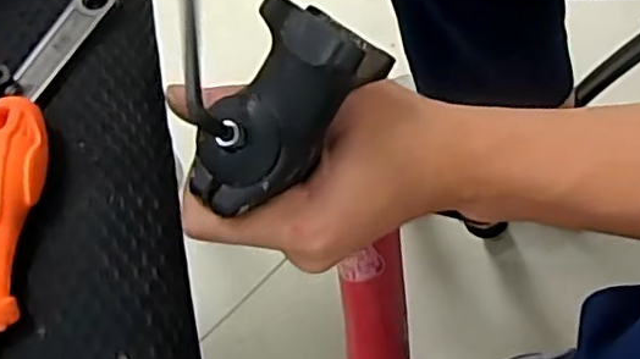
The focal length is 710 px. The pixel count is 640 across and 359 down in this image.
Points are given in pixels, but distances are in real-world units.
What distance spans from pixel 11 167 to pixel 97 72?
0.258 feet

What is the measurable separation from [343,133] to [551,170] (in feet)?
0.27

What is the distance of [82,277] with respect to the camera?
0.32 metres

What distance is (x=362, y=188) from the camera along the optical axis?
27.3cm

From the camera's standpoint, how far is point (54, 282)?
0.32 meters

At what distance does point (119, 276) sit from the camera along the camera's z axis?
1.053ft

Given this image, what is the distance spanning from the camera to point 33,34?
0.38 metres

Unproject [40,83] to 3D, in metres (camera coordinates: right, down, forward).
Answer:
(-0.143, -0.050, 0.364)

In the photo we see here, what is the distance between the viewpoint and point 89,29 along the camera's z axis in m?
0.38

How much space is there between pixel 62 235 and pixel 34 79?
0.09m

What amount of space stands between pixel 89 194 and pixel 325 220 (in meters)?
0.13

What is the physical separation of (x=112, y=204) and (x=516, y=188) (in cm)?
18.3

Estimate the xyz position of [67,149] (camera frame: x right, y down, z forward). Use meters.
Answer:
(-0.123, -0.015, 0.349)

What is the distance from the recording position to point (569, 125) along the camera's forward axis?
27.9 centimetres

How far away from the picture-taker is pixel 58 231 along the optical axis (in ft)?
1.09

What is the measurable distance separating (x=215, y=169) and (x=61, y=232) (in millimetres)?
116

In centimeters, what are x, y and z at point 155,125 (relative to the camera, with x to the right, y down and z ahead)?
(-8.4, -2.8, 36.5)

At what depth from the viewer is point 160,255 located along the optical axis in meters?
0.33
